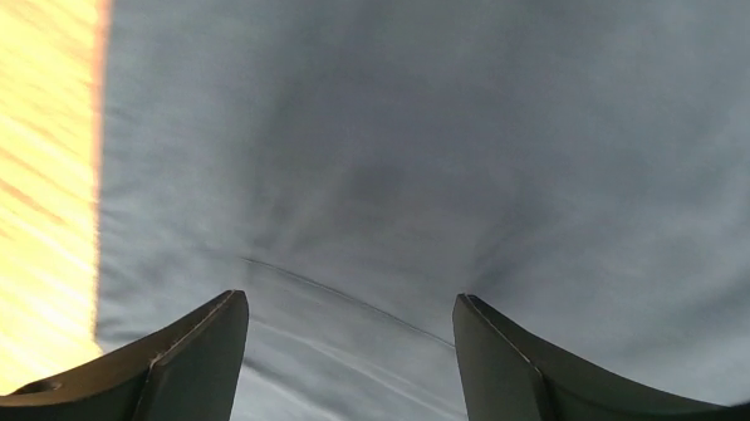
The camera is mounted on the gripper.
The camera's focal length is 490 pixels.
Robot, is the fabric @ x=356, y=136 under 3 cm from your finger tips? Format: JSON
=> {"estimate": false}
